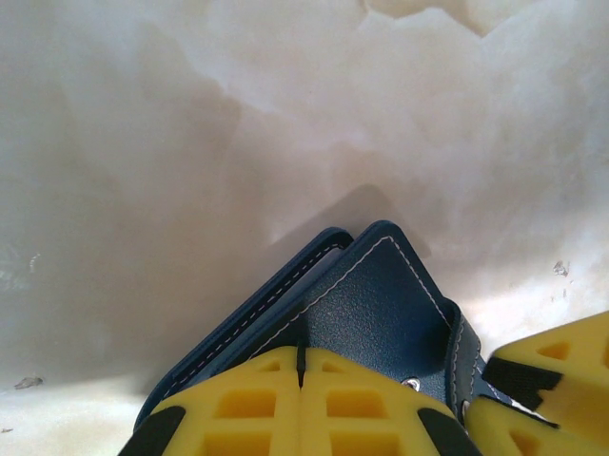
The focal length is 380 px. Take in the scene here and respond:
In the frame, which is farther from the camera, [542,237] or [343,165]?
[542,237]

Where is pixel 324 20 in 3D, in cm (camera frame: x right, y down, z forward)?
(0.5, -4.3, 7.6)

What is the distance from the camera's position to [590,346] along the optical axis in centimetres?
8.6

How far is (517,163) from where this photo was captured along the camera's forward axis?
11.5cm

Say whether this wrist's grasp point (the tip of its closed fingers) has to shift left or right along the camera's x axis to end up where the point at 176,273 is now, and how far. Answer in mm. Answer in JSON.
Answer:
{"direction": "left", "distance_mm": 29}

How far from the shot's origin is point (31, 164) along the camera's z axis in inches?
2.61

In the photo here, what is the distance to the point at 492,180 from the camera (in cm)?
11.4

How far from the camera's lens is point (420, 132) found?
9.6 cm

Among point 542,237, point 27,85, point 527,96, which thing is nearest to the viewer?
point 27,85

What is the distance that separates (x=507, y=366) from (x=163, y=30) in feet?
0.35

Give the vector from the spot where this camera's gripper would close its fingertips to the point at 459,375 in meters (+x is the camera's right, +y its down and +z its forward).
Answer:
(0.042, 0.004, 0.006)

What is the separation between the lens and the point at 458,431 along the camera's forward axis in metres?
0.06

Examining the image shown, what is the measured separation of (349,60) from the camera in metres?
0.08

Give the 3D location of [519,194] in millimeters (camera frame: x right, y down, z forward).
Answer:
(72, -12, 121)

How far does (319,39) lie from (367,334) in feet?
0.24

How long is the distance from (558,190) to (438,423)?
0.11 m

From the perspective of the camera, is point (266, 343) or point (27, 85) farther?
point (266, 343)

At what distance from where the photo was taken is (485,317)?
0.14 metres

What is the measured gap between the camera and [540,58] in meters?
0.10

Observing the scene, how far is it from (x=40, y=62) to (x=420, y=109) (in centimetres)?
8.0

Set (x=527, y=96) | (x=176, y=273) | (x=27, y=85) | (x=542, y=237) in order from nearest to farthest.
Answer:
(x=27, y=85), (x=176, y=273), (x=527, y=96), (x=542, y=237)

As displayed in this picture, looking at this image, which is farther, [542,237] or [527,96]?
[542,237]

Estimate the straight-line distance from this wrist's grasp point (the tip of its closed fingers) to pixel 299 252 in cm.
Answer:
2.9

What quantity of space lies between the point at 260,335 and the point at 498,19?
0.10 metres

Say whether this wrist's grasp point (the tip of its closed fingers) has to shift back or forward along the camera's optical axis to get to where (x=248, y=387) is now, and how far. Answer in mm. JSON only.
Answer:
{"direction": "back", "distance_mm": 22}

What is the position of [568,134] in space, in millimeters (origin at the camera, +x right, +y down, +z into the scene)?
(87, -31, 119)

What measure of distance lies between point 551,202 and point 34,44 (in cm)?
15.0
